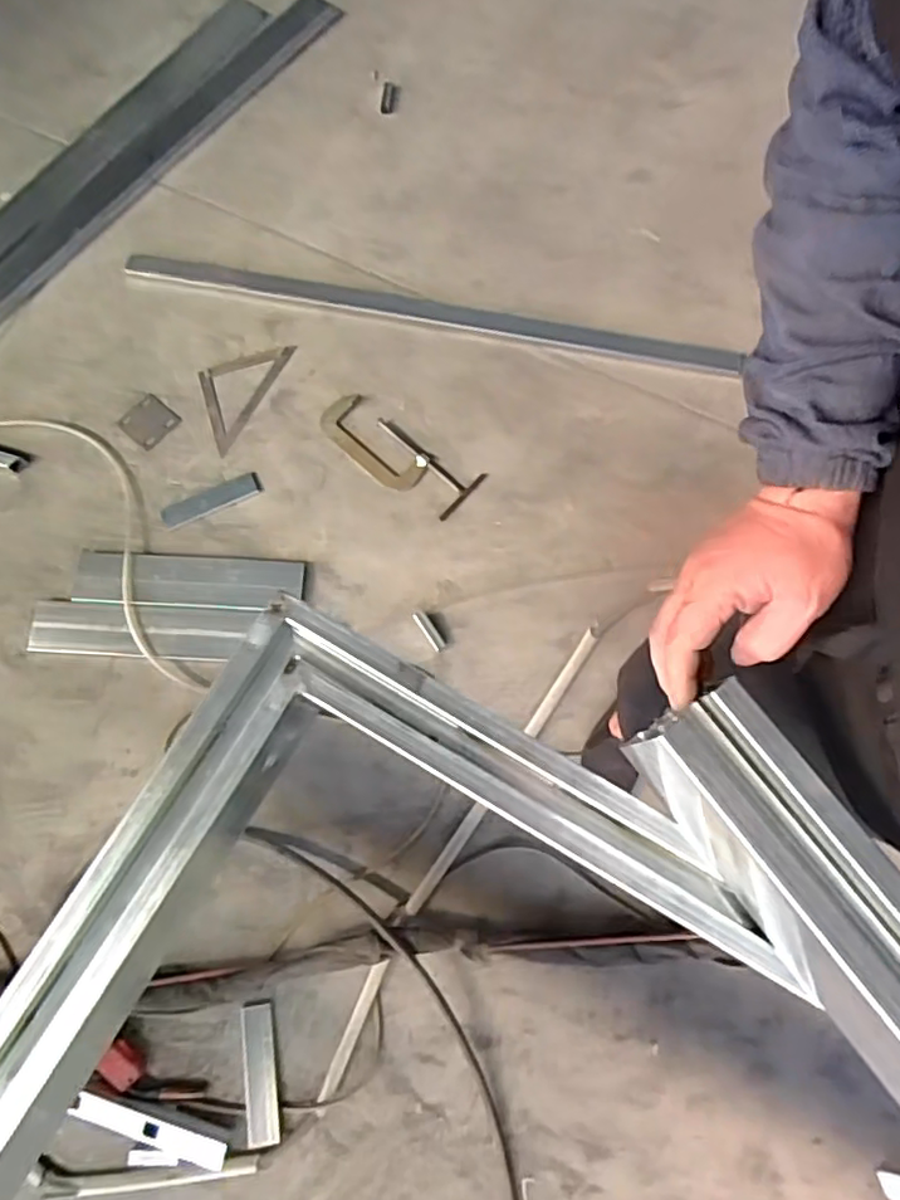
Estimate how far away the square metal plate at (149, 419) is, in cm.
153.1
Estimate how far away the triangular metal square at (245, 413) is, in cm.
153.7
